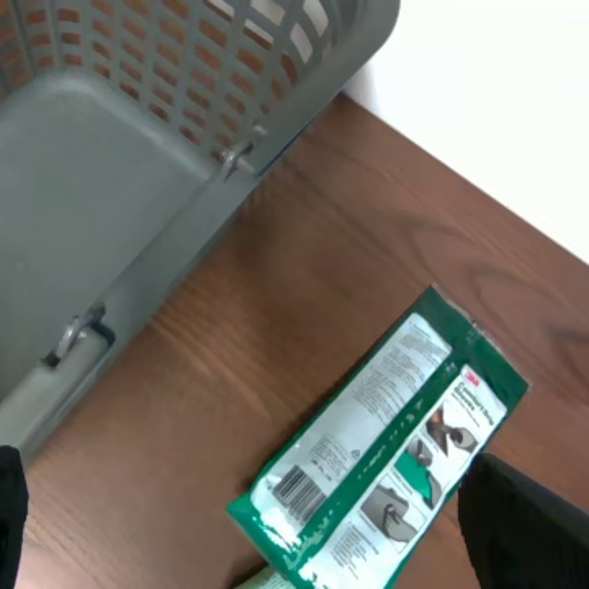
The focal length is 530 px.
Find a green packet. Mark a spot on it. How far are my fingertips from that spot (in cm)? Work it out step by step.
Where the fingertips would meet: pixel (243, 483), depth ≈ 9.5 cm
Green packet: pixel (341, 504), depth ≈ 42.5 cm
Forward = object depth − fingertip depth = 42.5 − 9.5 = 33.0 cm
Right of the fingertips ≈ 7.5 cm
Down from the fingertips ≈ 13.4 cm
Total distance = √(forward² + right² + down²) = √(33.0² + 7.5² + 13.4²) = 36.4 cm
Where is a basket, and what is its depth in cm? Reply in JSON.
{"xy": [66, 130], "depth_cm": 50.9}
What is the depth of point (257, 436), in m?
0.46
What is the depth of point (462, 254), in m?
0.56
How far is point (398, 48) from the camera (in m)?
0.52
